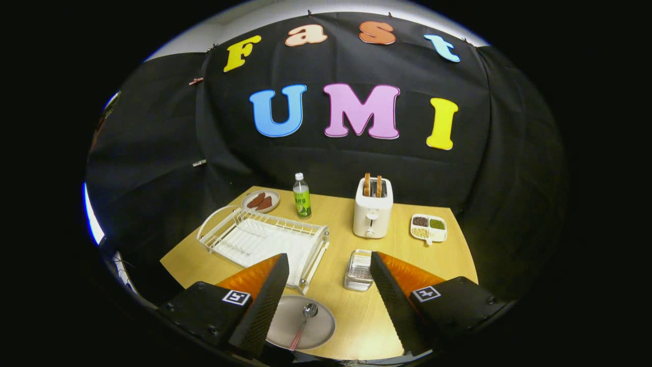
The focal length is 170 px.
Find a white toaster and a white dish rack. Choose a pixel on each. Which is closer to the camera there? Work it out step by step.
White toaster: pixel (373, 211), depth: about 48.4 cm
White dish rack: pixel (262, 239), depth: about 53.4 cm
Comparison: 48.4 < 53.4
Answer: white toaster
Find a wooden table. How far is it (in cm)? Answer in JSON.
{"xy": [448, 255], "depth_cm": 41.2}
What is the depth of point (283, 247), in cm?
50.2
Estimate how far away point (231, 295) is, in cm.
6.0
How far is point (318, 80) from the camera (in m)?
0.614
